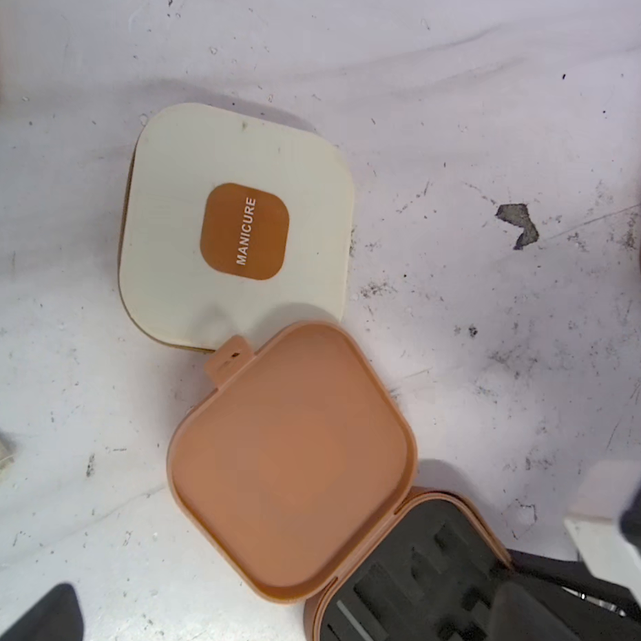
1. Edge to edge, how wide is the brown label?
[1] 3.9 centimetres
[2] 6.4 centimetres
[1] 3.9 centimetres
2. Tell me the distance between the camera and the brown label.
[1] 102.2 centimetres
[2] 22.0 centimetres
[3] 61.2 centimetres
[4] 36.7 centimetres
[2] 22.0 centimetres
